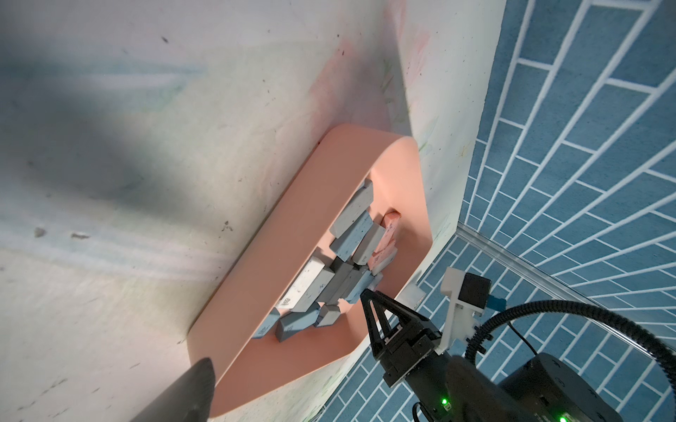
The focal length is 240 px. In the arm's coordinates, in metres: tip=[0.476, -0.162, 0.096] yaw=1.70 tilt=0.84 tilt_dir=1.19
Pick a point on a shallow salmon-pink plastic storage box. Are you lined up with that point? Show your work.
Shallow salmon-pink plastic storage box: pixel (252, 292)
Where the gripper would land if it went straight down: (271, 290)
Error right in the image ≈ -0.006 m
Error up in the image ≈ -0.008 m
Image right, in the arm's axes = (cos(yaw), sin(yaw)) = (cos(1.70), sin(1.70)) = (-0.129, 0.992)
Image up, in the arm's axes = (-sin(yaw), cos(yaw)) = (-0.992, -0.129)
Move = error right · image right + error up · image up = -0.006 · (-0.129, 0.992) + (-0.008) · (-0.992, -0.129) = (0.009, -0.005) m
New position = tip + move = (0.476, -0.162) + (0.009, -0.005) = (0.485, -0.167) m
Length of the move = √(0.009² + (-0.005)²) = 0.010 m
Lined up (within 0.02 m)? 0.010 < 0.02, so yes
